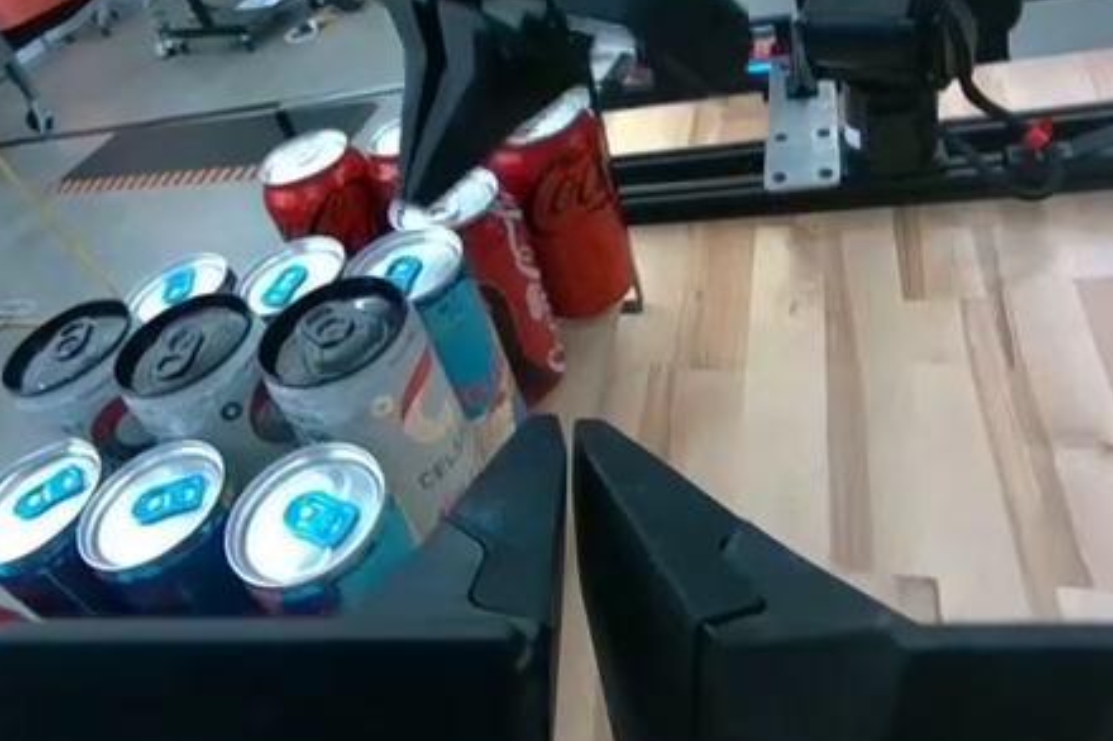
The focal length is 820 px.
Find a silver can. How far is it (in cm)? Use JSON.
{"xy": [196, 398], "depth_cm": 28.0}
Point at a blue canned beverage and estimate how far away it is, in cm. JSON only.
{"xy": [150, 532], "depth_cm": 25.7}
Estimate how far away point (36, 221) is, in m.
3.18
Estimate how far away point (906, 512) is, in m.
0.38
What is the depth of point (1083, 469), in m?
0.37
